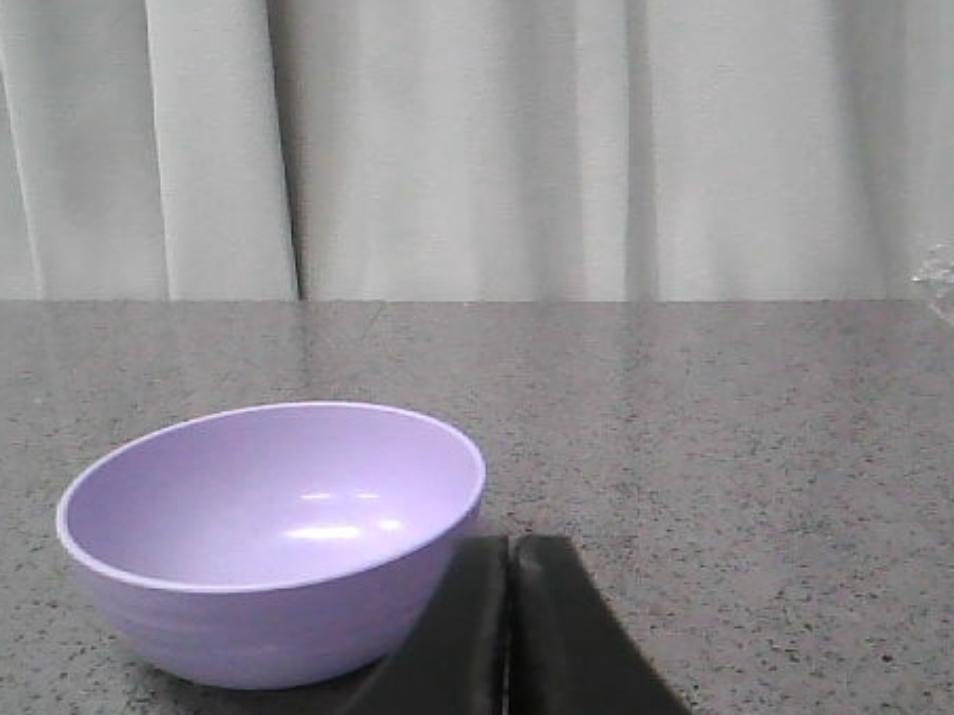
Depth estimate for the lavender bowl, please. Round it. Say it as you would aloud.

thirty-seven centimetres

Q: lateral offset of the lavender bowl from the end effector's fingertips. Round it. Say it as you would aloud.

nine centimetres to the left

